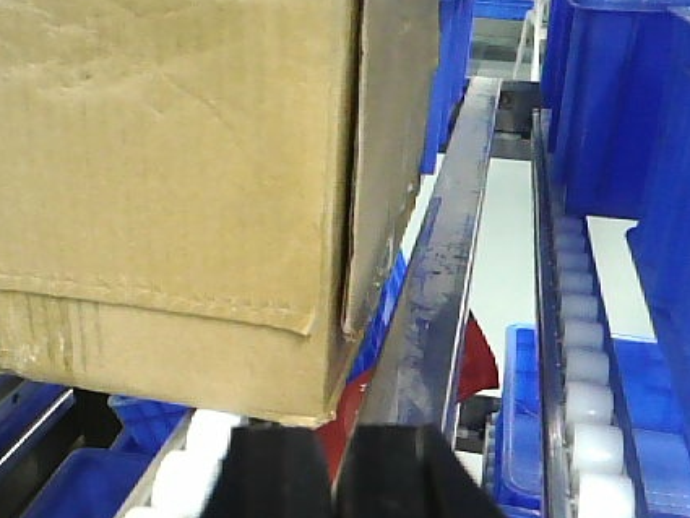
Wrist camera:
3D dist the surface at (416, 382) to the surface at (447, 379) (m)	0.014
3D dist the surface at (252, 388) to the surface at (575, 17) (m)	0.416
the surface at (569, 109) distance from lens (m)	0.645
